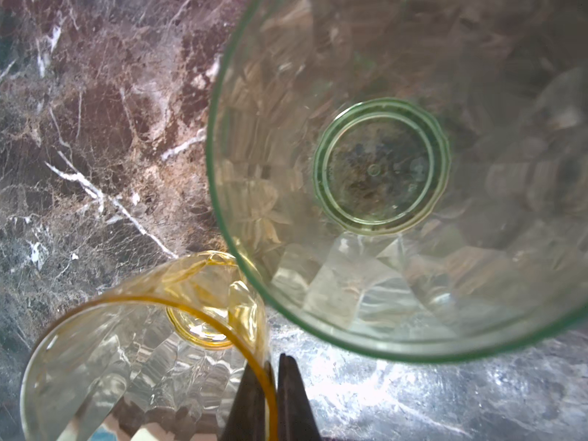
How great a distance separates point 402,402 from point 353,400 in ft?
0.092

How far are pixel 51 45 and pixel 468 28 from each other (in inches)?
11.44

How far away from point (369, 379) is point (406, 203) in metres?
0.100

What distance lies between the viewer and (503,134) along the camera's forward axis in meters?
0.122

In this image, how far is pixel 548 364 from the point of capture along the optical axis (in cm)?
12.8

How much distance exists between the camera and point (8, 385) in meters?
0.285

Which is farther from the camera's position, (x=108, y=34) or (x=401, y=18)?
(x=108, y=34)

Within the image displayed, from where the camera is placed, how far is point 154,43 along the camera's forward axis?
0.163m

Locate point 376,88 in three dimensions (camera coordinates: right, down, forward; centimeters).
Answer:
(4.1, -6.2, 13.3)

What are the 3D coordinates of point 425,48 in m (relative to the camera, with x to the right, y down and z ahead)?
(0.060, -0.075, 0.126)

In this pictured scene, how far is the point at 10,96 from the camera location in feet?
0.693

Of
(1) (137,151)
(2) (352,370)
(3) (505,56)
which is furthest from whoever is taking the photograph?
(1) (137,151)

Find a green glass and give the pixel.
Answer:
[380, 168]

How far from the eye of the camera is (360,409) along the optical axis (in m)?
0.156

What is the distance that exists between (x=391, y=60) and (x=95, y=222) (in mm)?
245

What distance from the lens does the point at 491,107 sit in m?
0.122

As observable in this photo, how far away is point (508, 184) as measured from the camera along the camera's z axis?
0.124 metres

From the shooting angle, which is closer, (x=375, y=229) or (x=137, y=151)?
(x=375, y=229)
